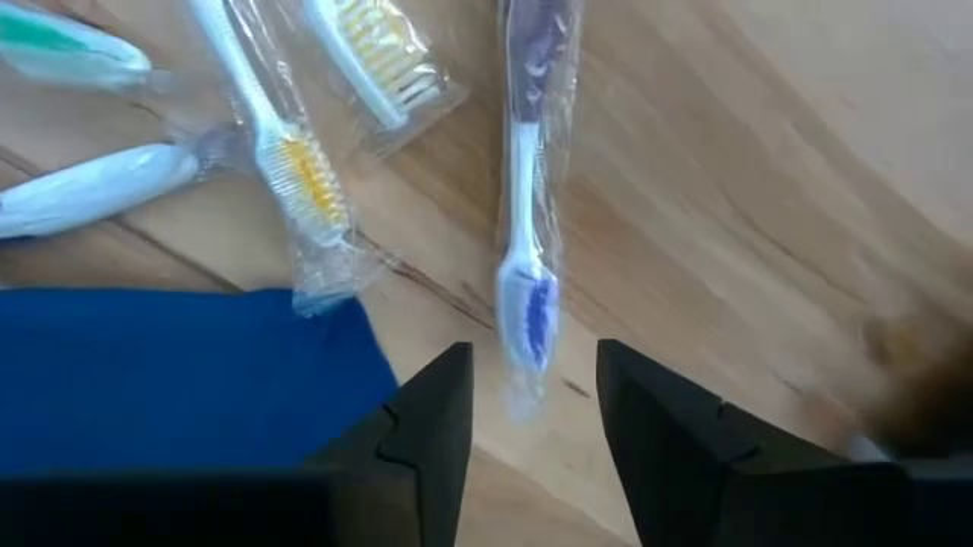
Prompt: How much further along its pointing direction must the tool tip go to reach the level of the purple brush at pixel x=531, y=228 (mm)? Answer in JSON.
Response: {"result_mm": 25}

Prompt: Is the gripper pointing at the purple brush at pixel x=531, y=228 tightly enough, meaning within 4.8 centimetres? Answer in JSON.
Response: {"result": true}

